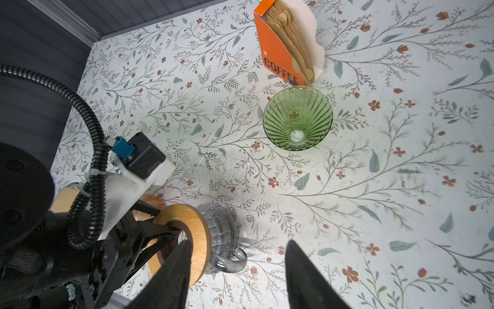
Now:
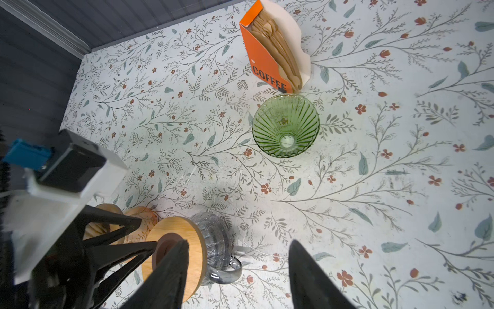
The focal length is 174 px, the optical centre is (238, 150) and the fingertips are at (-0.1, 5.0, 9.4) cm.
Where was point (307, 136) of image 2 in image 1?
[318, 130]
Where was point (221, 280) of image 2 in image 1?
[227, 268]
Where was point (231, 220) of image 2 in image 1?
[236, 211]
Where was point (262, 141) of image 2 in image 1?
[272, 134]
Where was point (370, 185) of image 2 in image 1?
[381, 183]
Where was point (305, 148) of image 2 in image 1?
[316, 142]
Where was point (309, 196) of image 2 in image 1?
[317, 192]
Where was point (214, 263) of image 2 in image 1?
[219, 253]
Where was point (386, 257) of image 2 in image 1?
[394, 256]
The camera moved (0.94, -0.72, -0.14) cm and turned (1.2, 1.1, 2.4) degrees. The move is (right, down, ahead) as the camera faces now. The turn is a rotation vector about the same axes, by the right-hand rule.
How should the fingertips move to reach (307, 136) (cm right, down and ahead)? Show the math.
In image 1: (318, 130)
Lens distortion: small
Corrected for the turn = (318, 130) rotated by (-1.2, -1.1, -2.4) degrees = (313, 131)
Disparity in x = 313 - 307 = 6 px, too small to triangulate
Depth by eye ≈ 25.8 cm
Right of the camera = (x - centre x) * depth / focal length = (307 - 238) * 25.8 / 174 = 10.2 cm
Down from the camera = (y - centre y) * depth / focal length = (136 - 150) * 25.8 / 174 = -2.1 cm
From the fingertips = (right, down, depth) - fingertips = (10.2, -2.1, 25.8) - (-0.1, 5.0, 9.4) = (10.3, -7.1, 16.4) cm
If I closed now, would that point be between the fingertips? no
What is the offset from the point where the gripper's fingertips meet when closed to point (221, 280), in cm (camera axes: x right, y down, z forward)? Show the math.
In image 1: (227, 268)
Lens distortion: small
Corrected for the turn = (227, 268) rotated by (-1.2, -1.1, -2.4) degrees = (229, 274)
Disparity in x = 229 - 221 = 8 px, too small to triangulate
Depth by eye ≈ 22.9 cm
Right of the camera ≈ -2.2 cm
Down from the camera ≈ 16.1 cm
From the fingertips = (right, down, depth) - fingertips = (-2.2, 16.1, 22.9) - (-0.1, 5.0, 9.4) = (-2.1, 11.1, 13.5) cm
If I closed now, would that point be between the fingertips? no
